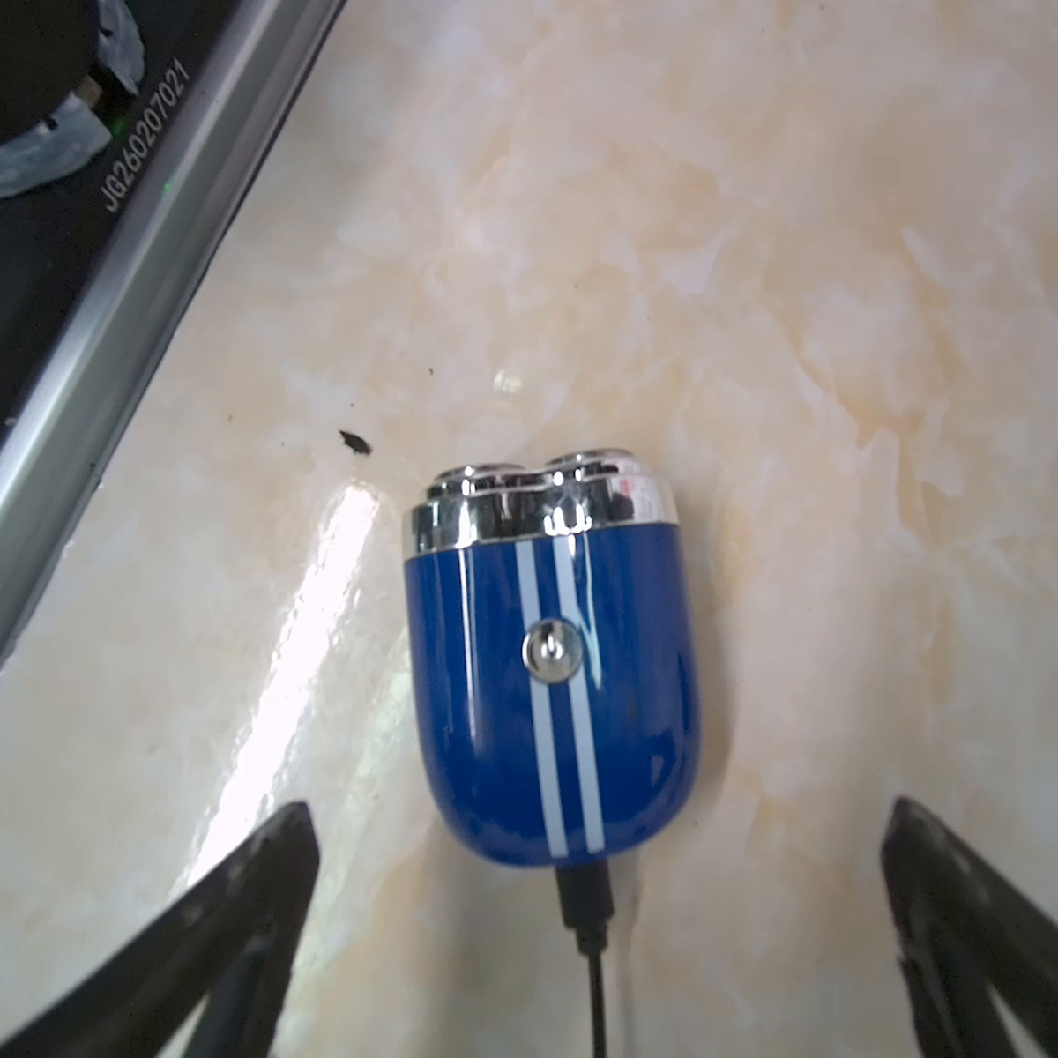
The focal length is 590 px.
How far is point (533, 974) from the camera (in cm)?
12.3
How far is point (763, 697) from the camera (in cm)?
13.6
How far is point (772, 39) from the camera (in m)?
0.174
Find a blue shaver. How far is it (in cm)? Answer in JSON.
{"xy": [556, 689], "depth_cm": 9.9}
